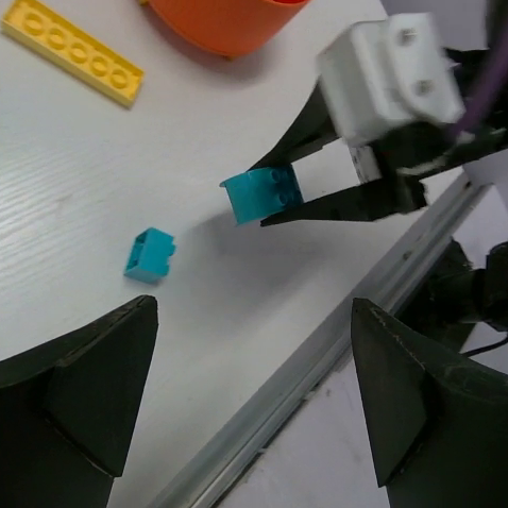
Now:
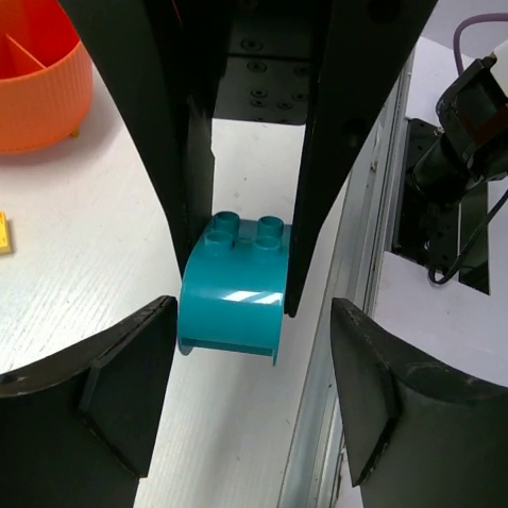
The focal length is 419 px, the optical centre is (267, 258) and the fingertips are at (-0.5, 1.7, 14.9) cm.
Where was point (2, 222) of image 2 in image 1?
[138, 81]
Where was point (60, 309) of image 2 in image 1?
[132, 180]
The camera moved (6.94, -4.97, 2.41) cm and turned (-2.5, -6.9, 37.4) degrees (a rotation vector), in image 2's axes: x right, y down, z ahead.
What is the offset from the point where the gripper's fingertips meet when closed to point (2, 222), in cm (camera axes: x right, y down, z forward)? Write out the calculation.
Same point in image 1: (138, 81)
Lens distortion: small
With the camera's turn undone = (138, 81) rotated by (2.5, 6.9, -37.4) degrees = (104, 165)
Disparity in x = 104 − 2 = 102 px
Pixels from centre = 104 − 267 = -163 px
Depth = (focal length × move right − pixels from centre × move ahead) / disparity = (419 × 6.94 − (-163) × 2.41) / 102 = (2907.86 − (-392.83)) / 102 = 3300.69 / 102 = 32.4 cm
Right of the camera ≈ -20.7 cm
Down from the camera ≈ -2.8 cm
From the fingertips = (right, down, depth) − fingertips = (-20.7, -2.8, 32.4) − (-0.5, 1.7, 14.9) = (-20.2, -4.5, 17.5) cm
Between the fingers? no
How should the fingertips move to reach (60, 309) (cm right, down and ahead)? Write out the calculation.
Same point in image 1: (132, 180)
Lens distortion: small
With the camera's turn undone = (132, 180) rotated by (2.5, 6.9, -37.4) degrees = (158, 245)
Disparity in x = 158 − 60 = 98 px
Pixels from centre = 158 − 267 = -109 px
Depth = (focal length × move right − pixels from centre × move ahead) / disparity = (419 × 6.94 − (-109) × 2.41) / 98 = (2907.86 − (-262.69)) / 98 = 3170.55 / 98 = 32.4 cm
Right of the camera ≈ -16.1 cm
Down from the camera ≈ 4.0 cm
From the fingertips = (right, down, depth) − fingertips = (-16.1, 4.0, 32.4) − (-0.5, 1.7, 14.9) = (-15.6, 2.3, 17.5) cm
Between the fingers? no
